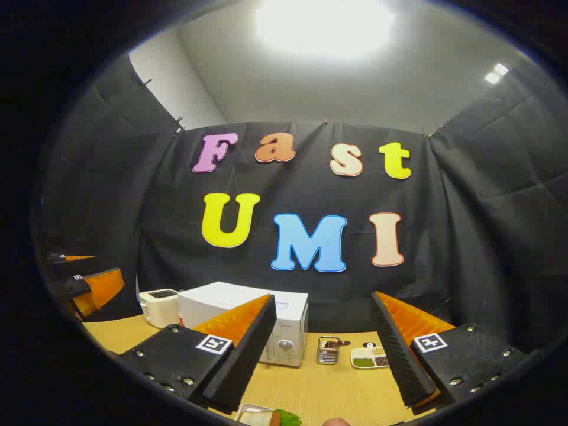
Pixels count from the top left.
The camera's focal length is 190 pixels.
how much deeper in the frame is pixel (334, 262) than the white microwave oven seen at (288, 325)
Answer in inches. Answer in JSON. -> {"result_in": 15.7}
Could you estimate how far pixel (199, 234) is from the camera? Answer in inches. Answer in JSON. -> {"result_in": 37.8}
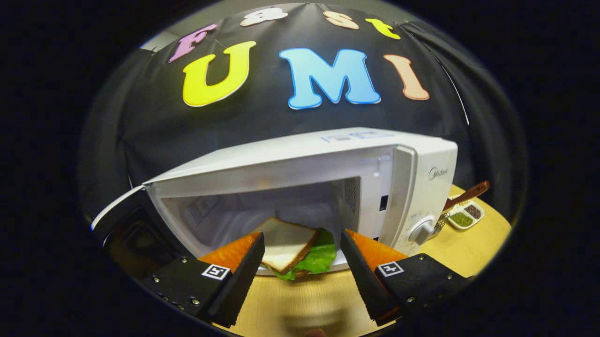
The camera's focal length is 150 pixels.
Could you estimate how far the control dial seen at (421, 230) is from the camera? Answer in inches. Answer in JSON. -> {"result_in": 4.8}
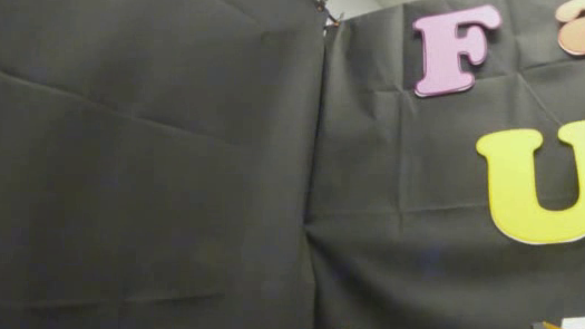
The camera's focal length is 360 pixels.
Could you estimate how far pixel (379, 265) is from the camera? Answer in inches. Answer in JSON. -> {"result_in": 34.2}
